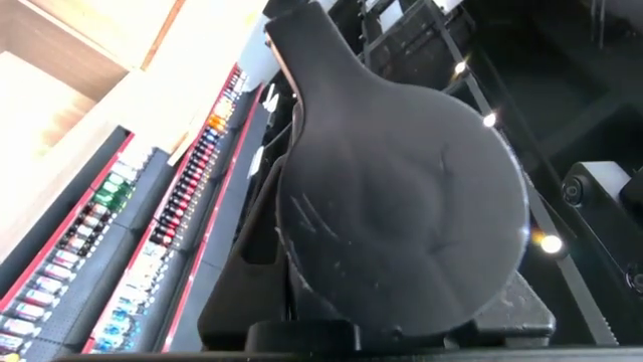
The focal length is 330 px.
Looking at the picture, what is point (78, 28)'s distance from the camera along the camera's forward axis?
70.8 cm

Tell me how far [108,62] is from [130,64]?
0.171 ft

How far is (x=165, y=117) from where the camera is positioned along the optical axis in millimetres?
880

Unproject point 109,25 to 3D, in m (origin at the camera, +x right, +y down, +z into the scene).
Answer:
(-0.463, -0.338, 0.705)

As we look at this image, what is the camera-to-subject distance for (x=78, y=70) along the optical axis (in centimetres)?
77.0

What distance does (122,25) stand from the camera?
704 millimetres

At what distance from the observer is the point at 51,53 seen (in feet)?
2.435

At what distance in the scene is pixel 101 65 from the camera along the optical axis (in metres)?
0.761

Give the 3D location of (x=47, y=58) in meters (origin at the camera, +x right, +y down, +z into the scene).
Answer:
(-0.635, -0.281, 0.748)

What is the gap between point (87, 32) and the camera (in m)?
0.714

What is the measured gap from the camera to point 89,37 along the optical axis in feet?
2.364

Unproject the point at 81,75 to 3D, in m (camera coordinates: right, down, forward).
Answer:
(-0.577, -0.251, 0.777)

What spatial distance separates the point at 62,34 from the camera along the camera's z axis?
713 millimetres
